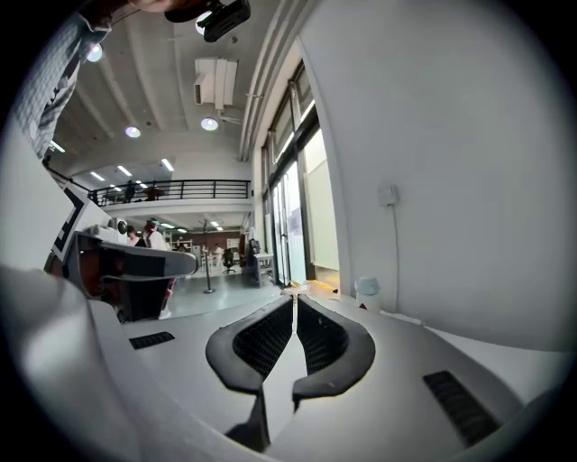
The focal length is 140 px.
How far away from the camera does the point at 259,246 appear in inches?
144.12

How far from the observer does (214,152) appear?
13.620 ft

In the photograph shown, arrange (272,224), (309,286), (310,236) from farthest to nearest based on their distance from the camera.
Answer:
(272,224), (310,236), (309,286)

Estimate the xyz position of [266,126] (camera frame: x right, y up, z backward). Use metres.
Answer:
(-0.833, 3.024, -3.454)

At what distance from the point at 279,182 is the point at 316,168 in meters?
1.46

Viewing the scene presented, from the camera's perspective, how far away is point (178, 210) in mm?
3627

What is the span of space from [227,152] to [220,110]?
1592 millimetres

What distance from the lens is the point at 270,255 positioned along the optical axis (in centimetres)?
319.7

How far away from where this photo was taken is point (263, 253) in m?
3.73

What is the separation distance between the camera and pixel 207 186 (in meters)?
4.17

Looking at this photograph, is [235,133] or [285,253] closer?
[285,253]

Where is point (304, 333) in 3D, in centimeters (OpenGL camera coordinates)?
(0.8, -8.1, -8.9)

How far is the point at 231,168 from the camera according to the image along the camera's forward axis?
4540 mm

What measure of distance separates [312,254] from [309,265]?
0.16 meters

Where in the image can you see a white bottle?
[367,288]

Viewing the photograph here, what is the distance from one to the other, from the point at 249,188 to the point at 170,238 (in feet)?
11.31

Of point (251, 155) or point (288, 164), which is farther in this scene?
point (251, 155)

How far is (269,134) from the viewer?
3.59 metres
